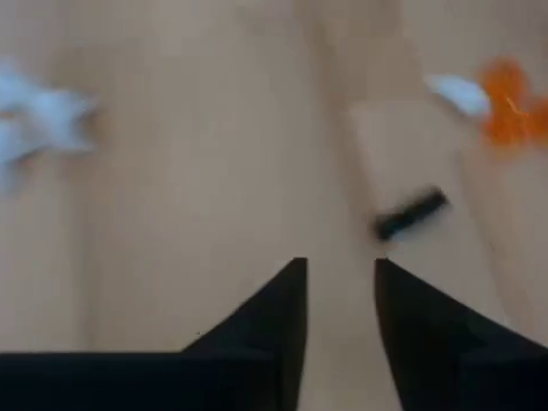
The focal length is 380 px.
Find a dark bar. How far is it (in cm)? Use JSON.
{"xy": [409, 215], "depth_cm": 18.5}
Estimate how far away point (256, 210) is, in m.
0.179
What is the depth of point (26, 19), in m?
0.193
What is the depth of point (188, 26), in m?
0.201
